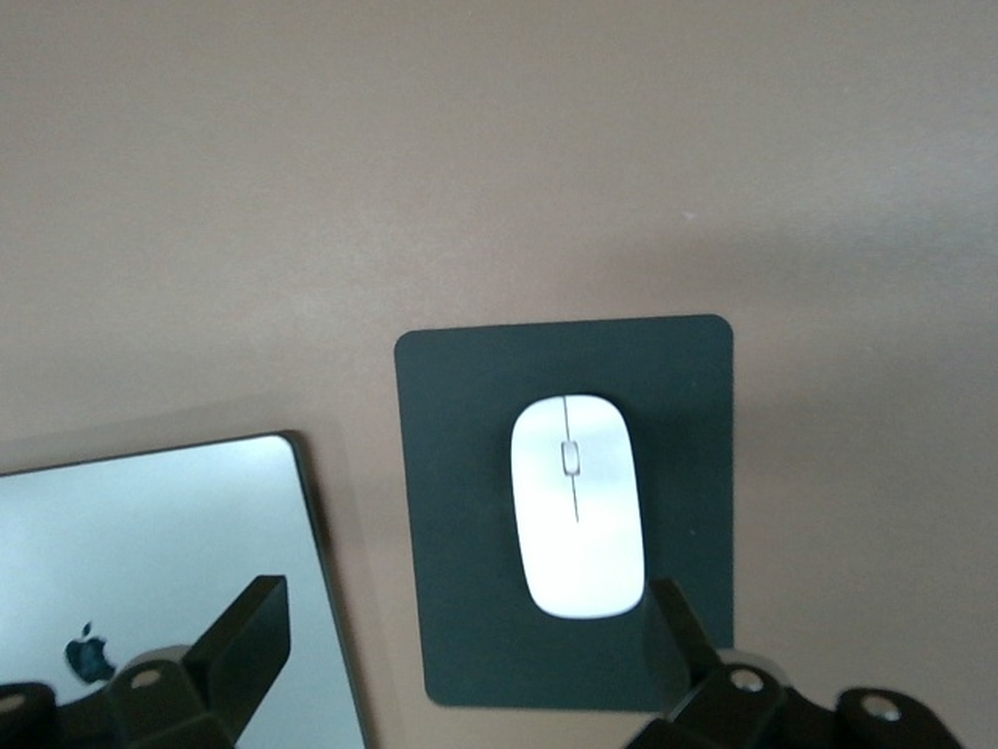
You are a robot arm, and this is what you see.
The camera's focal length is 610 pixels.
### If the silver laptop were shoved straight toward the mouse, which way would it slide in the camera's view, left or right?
right

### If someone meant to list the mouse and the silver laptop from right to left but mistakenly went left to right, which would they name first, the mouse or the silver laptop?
the silver laptop

